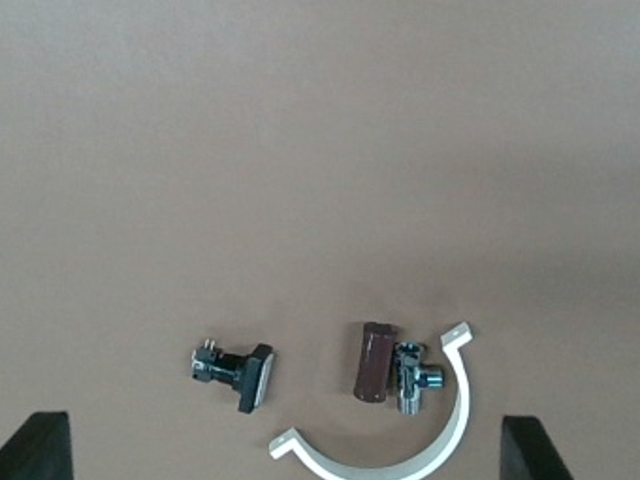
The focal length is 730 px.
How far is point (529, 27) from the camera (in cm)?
58.5
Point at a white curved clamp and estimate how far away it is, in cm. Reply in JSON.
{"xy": [407, 473], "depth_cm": 62.3}
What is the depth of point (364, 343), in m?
0.606
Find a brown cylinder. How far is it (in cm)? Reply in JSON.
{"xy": [377, 347], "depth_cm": 60.0}
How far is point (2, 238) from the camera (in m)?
0.612
